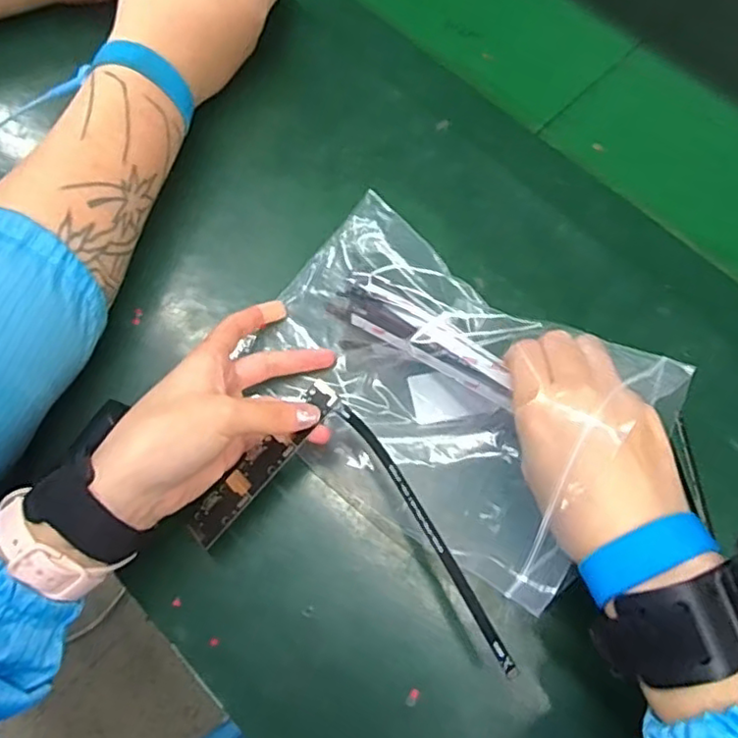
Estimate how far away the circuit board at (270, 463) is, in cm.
34.4
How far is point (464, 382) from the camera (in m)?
0.34
